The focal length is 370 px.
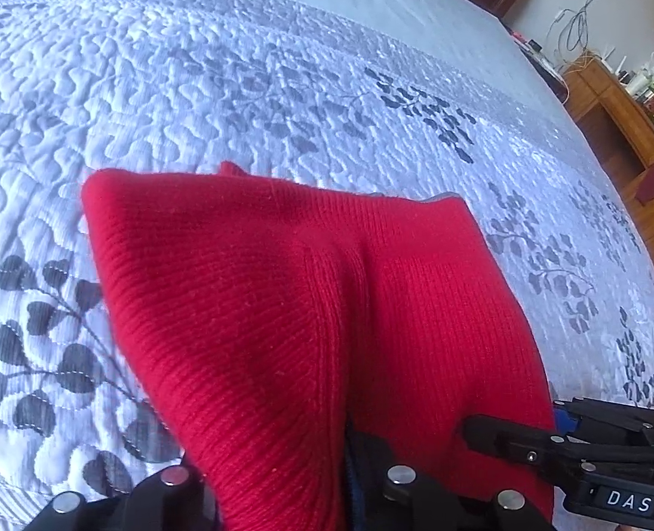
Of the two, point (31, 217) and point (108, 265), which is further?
point (31, 217)

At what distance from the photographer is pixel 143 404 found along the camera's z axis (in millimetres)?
138

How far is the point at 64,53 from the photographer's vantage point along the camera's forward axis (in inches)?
9.02

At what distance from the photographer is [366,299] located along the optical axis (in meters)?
0.172

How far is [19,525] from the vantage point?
79mm

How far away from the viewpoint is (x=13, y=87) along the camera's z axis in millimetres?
189

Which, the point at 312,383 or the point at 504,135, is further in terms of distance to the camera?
the point at 504,135

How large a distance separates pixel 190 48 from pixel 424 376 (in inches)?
14.07

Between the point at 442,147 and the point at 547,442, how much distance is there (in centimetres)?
36.1

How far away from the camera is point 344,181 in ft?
0.951

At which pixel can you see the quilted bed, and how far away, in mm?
(48, 114), 195 mm

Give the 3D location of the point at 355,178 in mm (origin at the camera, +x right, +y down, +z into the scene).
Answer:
(25, -73, 301)

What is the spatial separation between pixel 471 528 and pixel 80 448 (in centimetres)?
14.8

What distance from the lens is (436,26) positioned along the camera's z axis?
736mm

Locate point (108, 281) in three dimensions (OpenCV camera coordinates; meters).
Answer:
(-0.061, 0.003, 0.090)

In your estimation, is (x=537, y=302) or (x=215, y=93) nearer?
(x=215, y=93)

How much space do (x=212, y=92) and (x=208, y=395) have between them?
11.17 inches

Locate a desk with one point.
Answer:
(632, 120)

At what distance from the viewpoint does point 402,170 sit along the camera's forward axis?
34.9 centimetres

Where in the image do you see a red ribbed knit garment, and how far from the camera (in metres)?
[263,294], 0.111 metres
